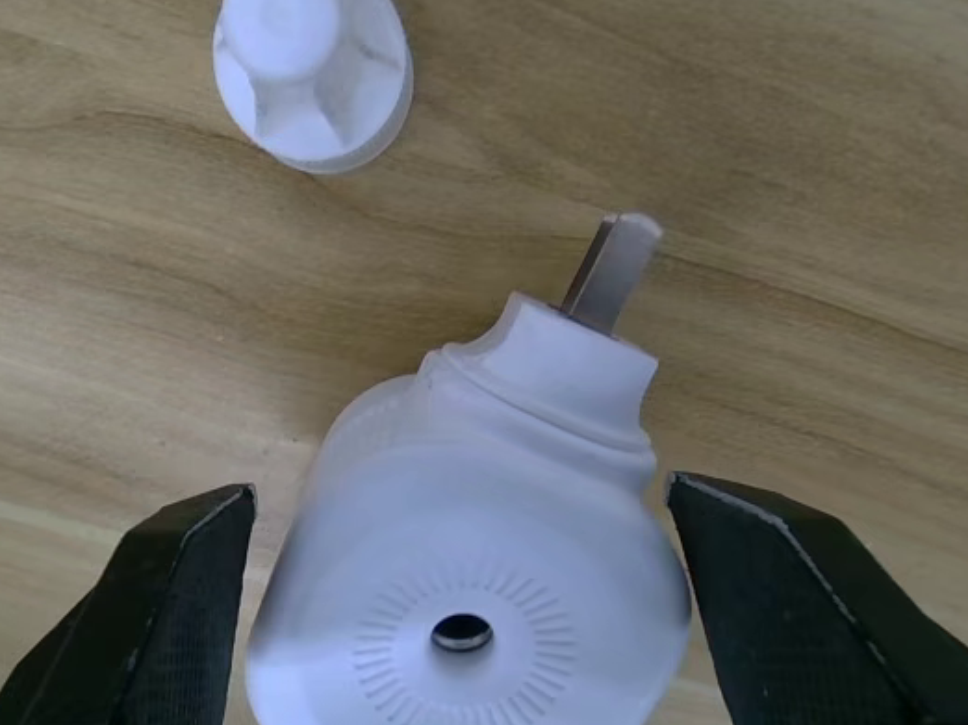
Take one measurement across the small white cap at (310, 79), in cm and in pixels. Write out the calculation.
Actual span ≈ 2.6 cm
Opposite edges: (216, 79), (412, 79)
Apparent span = 412 - 216 = 196 px
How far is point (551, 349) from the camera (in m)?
0.086
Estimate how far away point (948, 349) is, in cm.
11.8
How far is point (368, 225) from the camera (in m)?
0.113
